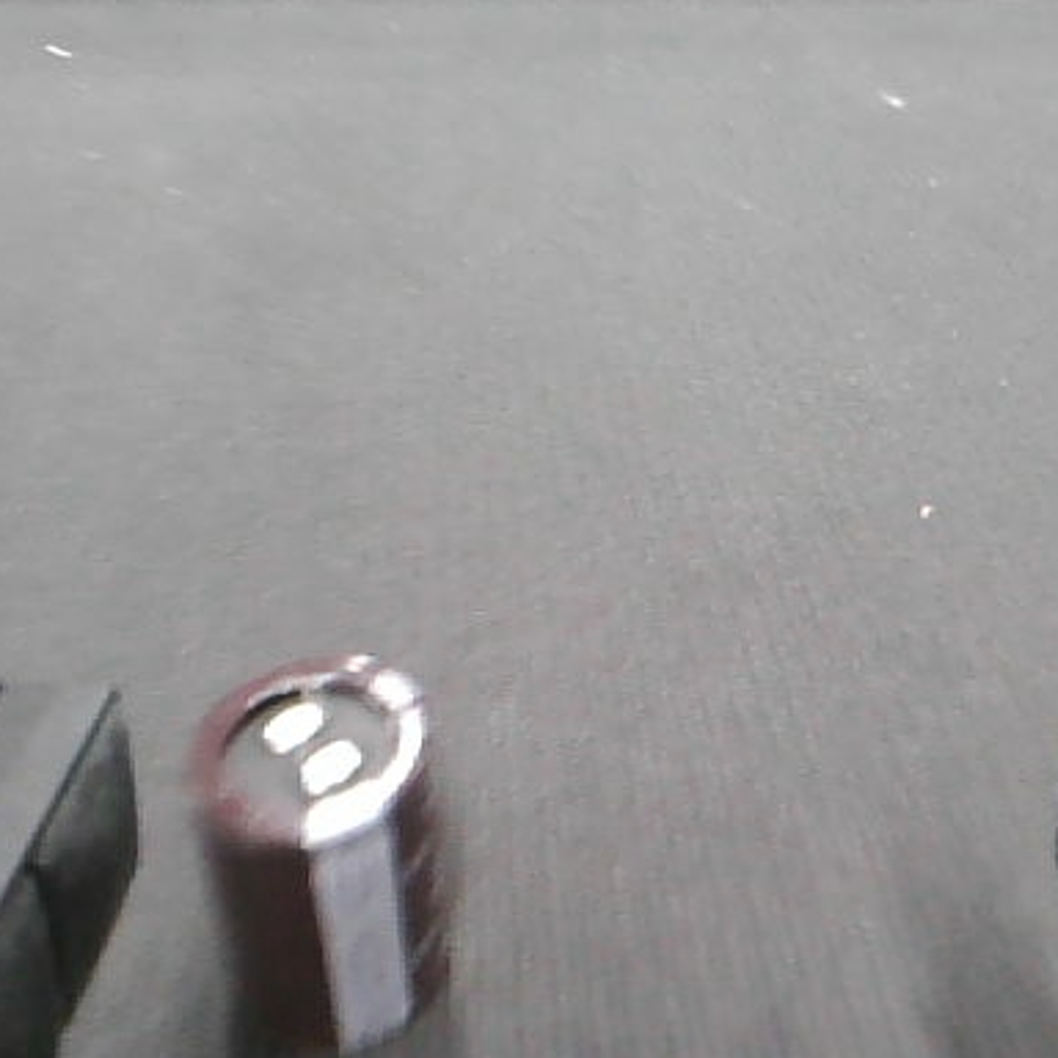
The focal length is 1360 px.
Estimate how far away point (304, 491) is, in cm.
26.7
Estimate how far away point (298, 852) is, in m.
0.147
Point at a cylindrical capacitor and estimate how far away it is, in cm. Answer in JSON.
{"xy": [320, 836], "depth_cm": 14.7}
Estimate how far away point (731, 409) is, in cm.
29.9
